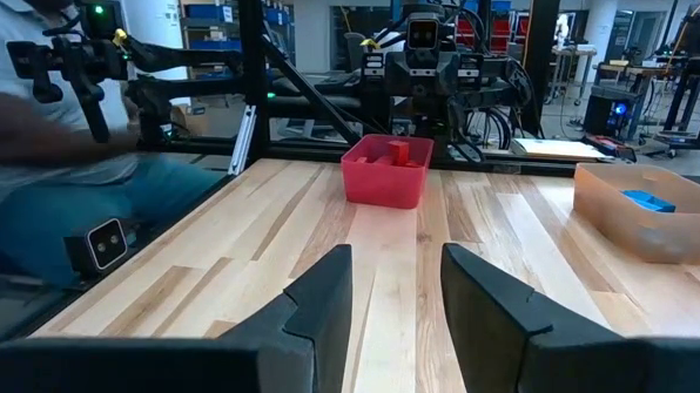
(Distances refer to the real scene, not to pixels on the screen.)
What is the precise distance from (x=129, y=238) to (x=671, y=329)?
1.822 ft

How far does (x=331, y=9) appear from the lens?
300.0 centimetres

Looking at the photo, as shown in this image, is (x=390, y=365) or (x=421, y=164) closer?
(x=390, y=365)

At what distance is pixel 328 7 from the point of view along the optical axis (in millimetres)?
2991

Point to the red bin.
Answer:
(386, 176)

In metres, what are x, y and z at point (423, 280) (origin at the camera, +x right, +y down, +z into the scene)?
(0.075, 0.086, 0.388)

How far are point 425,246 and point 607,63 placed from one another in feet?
13.125

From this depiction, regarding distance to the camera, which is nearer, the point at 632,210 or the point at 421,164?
the point at 632,210

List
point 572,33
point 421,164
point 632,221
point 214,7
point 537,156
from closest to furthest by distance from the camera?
point 632,221, point 421,164, point 537,156, point 214,7, point 572,33

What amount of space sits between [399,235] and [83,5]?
62.7cm

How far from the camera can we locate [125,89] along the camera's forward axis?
0.780m

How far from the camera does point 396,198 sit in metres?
0.559

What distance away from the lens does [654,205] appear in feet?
1.615

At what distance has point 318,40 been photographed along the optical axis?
3087 millimetres

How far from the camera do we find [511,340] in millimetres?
64

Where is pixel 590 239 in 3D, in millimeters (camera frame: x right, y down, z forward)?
(306, 56, 478)

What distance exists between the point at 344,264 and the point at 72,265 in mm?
401

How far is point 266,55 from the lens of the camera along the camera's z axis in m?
0.726

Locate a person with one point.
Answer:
(58, 160)
